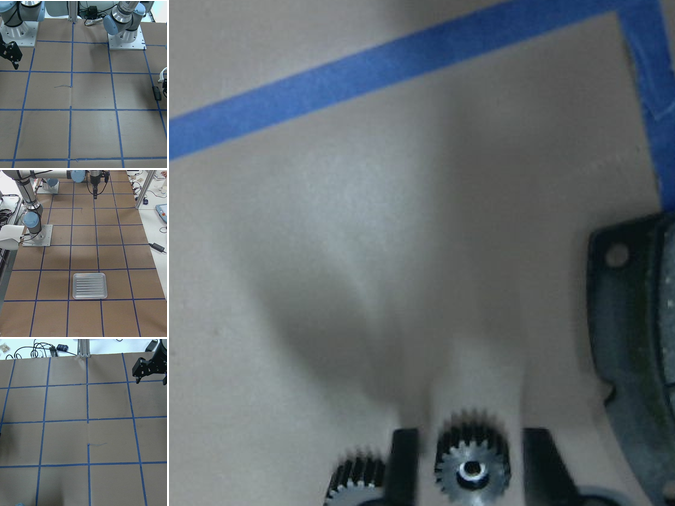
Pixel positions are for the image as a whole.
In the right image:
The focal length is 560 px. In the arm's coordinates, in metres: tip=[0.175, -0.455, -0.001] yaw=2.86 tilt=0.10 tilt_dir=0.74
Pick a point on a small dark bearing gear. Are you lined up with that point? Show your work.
Small dark bearing gear: pixel (473, 465)
Going straight down, the gripper lands at: (470, 462)
Error right in the picture ≈ 0.001 m
Error up in the picture ≈ 0.001 m
Picture right, in the arm's axes = (cos(yaw), sin(yaw)) = (cos(2.86), sin(2.86)) = (-0.961, 0.278)
Picture up, in the arm's axes = (-sin(yaw), cos(yaw)) = (-0.278, -0.961)
Move = error right * picture right + error up * picture up = 0.001 * (-0.961, 0.278) + 0.001 * (-0.278, -0.961) = (-0.001, -0.001) m
Target = tip + move = (0.175, -0.455) + (-0.001, -0.001) = (0.174, -0.456) m
Length of the move = sqrt((-0.001)^2 + (-0.001)^2) = 0.001 m
Lined up (within 0.02 m)? 0.001 < 0.02, so yes
